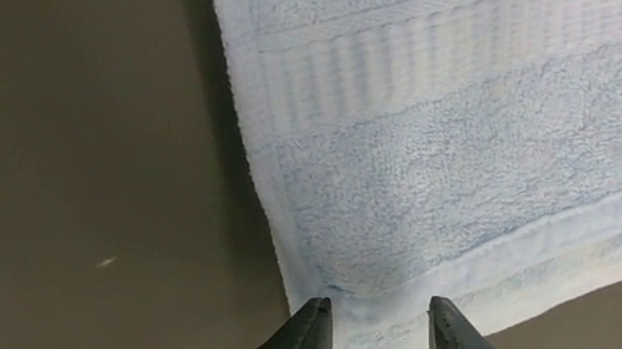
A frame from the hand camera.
[request] How far must I push the gripper forward so the fingertips line up with the towel at (x=516, y=93)?
(A) 98 millimeters
(B) 51 millimeters
[reply] (B) 51 millimeters
[request] need to line the fingers up with the towel at (x=516, y=93), which way, left or right?
(A) right
(B) left
[reply] (A) right
